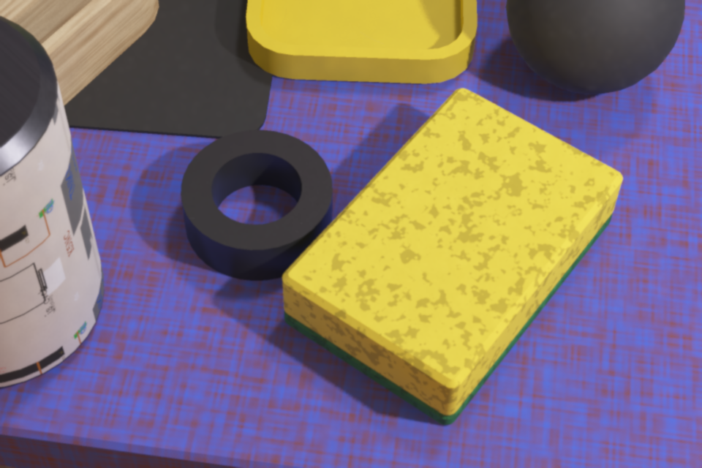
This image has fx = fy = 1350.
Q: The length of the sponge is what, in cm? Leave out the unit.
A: 11.0
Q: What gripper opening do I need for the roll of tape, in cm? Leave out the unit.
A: 5.2
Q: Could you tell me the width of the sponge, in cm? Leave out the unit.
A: 7.3
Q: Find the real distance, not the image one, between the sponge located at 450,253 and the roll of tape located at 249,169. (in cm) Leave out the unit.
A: 8.7
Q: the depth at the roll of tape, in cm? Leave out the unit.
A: 49.3
